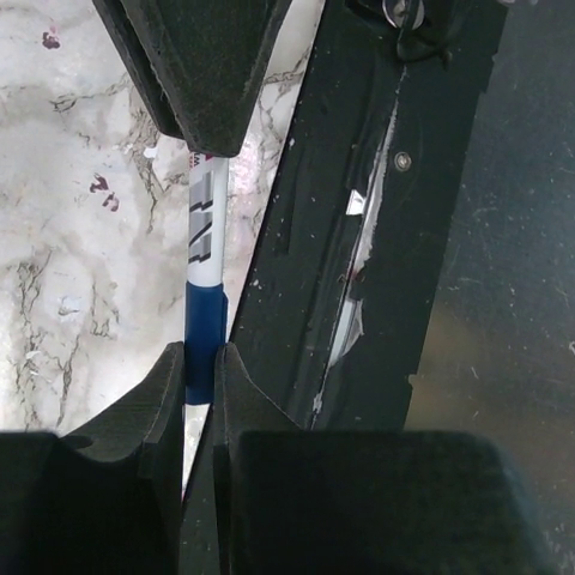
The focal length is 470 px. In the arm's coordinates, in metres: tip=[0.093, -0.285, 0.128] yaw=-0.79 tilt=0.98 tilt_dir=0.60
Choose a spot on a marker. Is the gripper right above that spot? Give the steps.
Marker: at (209, 174)
Spot straight below the gripper: (203, 352)
Offset right in the image ≈ -0.007 m
Offset up in the image ≈ 0.045 m
Image right, in the arm's axes = (cos(yaw), sin(yaw)) = (cos(-0.79), sin(-0.79)) = (0.704, -0.710)
Image up, in the arm's axes = (-sin(yaw), cos(yaw)) = (0.710, 0.704)
Move = offset right × image right + offset up × image up = -0.007 × (0.704, -0.710) + 0.045 × (0.710, 0.704) = (0.027, 0.037) m
Target = tip + move = (0.093, -0.285) + (0.027, 0.037) = (0.120, -0.248) m
Length of the move = √(0.027² + 0.037²) = 0.046 m
Lined up (within 0.02 m)? 0.046 ≥ 0.02, so no
